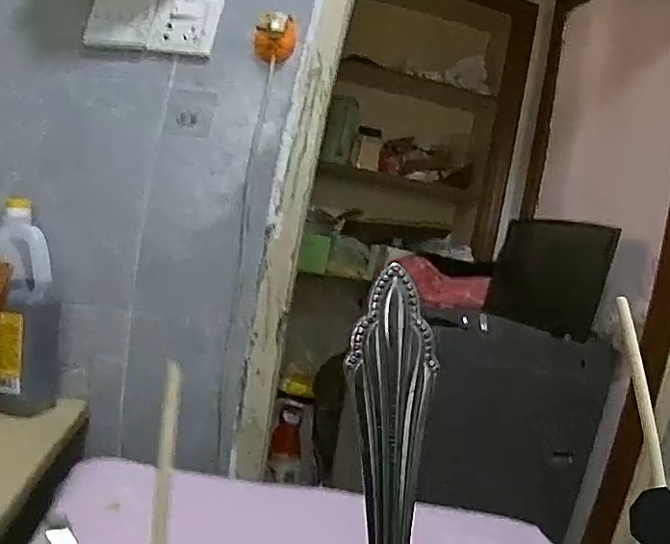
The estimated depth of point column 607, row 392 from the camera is 131 centimetres.
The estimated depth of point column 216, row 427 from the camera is 77 centimetres.
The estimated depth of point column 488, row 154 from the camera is 211 centimetres.
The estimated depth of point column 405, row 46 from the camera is 214 centimetres.
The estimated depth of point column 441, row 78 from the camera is 209 centimetres.
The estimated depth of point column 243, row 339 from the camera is 77 centimetres.
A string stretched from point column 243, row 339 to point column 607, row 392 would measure 96 centimetres.
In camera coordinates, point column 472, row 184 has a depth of 217 centimetres.
